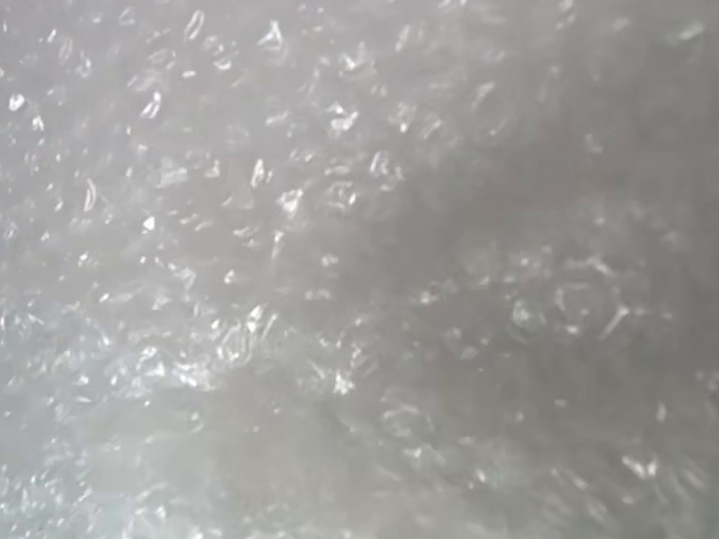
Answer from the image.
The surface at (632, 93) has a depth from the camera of 11 cm.
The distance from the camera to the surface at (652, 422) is 11 cm.
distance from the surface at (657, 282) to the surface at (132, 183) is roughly 13 cm
